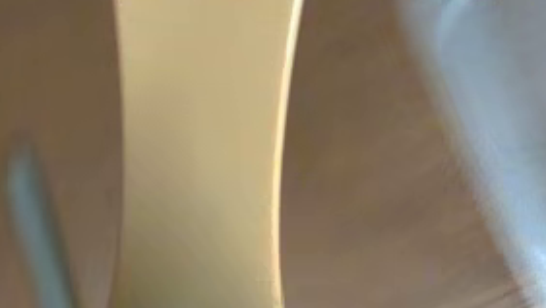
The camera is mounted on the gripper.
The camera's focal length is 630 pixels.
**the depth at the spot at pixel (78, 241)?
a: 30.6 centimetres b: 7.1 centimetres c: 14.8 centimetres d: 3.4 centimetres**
a: 30.6 centimetres

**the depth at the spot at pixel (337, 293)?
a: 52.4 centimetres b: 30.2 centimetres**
b: 30.2 centimetres

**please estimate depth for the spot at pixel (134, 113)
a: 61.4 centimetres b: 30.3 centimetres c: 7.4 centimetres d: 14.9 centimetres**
c: 7.4 centimetres

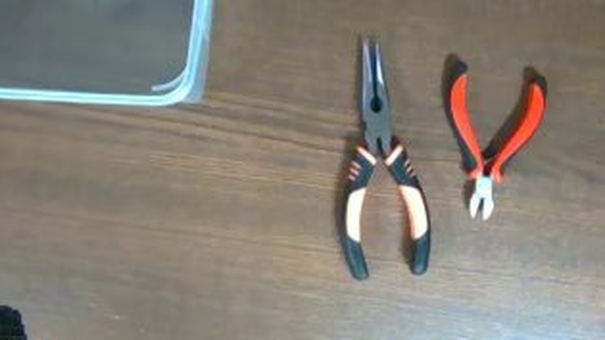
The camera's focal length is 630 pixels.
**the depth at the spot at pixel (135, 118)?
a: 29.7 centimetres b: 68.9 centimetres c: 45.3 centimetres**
c: 45.3 centimetres

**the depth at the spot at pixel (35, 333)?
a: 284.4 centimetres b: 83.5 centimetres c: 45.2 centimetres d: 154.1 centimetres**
c: 45.2 centimetres

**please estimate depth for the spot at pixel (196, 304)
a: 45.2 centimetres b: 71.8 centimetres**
a: 45.2 centimetres

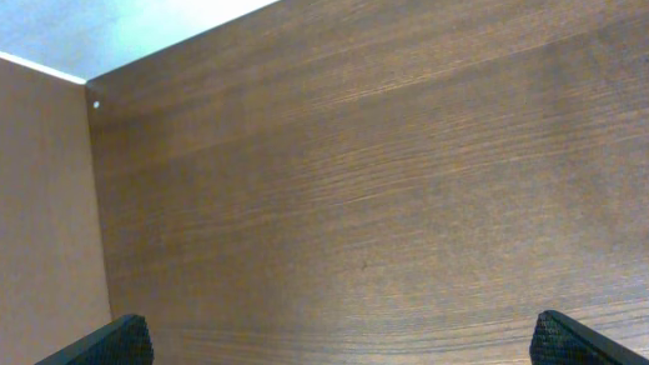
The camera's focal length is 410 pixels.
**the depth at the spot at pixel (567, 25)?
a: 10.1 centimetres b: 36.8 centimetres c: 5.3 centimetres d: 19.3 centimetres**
b: 36.8 centimetres

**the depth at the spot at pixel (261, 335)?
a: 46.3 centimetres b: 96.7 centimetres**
a: 46.3 centimetres

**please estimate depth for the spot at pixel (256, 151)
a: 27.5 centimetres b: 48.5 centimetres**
b: 48.5 centimetres

